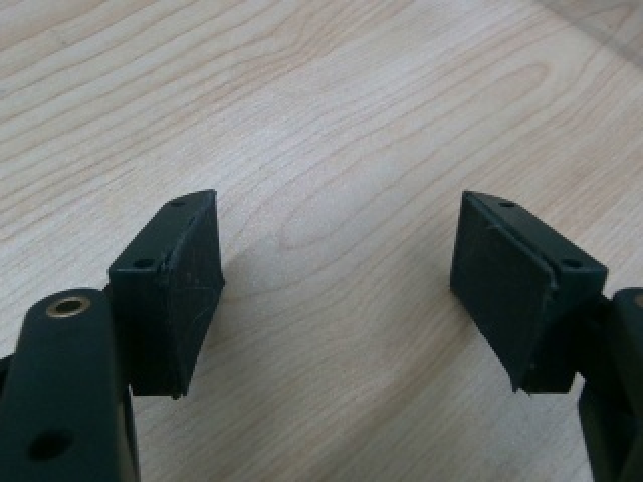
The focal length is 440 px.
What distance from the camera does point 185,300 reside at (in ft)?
0.251

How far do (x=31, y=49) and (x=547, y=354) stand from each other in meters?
0.165

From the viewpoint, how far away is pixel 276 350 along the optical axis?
9.9 centimetres

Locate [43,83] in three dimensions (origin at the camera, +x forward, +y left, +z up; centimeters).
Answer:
(13.1, 8.5, 4.8)

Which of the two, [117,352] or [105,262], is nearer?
[117,352]

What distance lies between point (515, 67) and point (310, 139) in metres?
0.073

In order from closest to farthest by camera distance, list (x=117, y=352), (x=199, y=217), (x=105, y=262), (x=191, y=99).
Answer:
(x=117, y=352) < (x=199, y=217) < (x=105, y=262) < (x=191, y=99)

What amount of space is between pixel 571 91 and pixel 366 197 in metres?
0.078

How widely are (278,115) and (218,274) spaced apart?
0.054 meters

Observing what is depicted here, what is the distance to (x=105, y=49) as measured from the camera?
0.138 m

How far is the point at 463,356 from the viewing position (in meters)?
0.100

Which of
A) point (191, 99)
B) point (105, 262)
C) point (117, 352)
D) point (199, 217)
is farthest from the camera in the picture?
point (191, 99)

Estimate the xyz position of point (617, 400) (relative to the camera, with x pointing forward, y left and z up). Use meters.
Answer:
(0.061, -0.041, -0.022)

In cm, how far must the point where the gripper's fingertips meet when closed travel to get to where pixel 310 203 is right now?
1.1

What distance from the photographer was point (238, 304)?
10.3 cm

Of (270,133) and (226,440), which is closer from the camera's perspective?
(226,440)

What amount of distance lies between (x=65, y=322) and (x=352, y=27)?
127 mm

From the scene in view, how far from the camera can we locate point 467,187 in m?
0.120

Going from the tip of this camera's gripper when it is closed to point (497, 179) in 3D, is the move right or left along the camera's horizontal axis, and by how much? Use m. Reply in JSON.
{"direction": "right", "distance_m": 0.046}

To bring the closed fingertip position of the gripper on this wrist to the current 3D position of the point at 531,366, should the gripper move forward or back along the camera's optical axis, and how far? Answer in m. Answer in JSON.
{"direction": "back", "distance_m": 0.035}

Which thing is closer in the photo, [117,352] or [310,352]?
[117,352]

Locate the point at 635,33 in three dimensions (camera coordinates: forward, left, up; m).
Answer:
(0.150, -0.107, 0.071)

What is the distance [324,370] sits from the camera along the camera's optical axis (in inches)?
3.84

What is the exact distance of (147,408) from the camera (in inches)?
3.63

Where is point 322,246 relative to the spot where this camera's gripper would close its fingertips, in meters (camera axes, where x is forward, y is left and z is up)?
(0.003, 0.003, -0.006)

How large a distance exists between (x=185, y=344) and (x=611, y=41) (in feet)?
0.543

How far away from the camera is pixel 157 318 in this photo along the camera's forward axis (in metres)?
0.070
